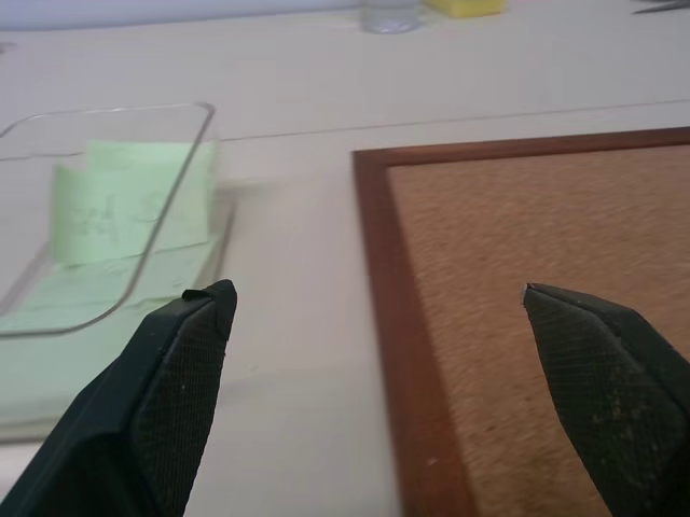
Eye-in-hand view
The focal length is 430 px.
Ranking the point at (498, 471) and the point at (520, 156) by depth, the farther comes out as the point at (520, 156).
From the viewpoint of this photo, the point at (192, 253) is 19.9 centimeters away.
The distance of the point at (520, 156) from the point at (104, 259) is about 23.0 centimeters.
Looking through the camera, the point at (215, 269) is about 20.1 centimeters away.
